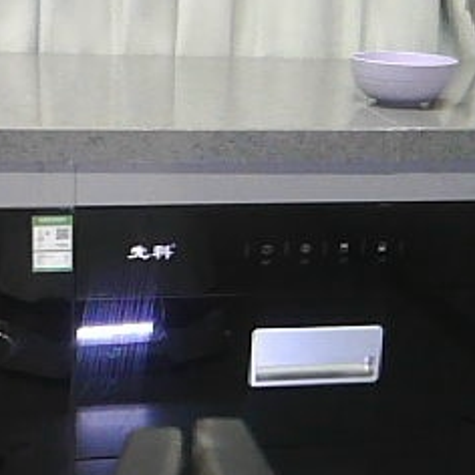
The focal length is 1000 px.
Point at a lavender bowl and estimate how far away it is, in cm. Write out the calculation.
Location: (401, 79)
Edges: (355, 78), (449, 78)
Size in the image = 449 − 355 = 94 px
Actual size ≈ 11.5 cm
Depth = focal length × actual size / size in the image = 1000 × 11.5 / 94 = 122.3 cm
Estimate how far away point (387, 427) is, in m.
1.215
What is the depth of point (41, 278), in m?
1.115
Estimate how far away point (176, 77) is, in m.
1.423
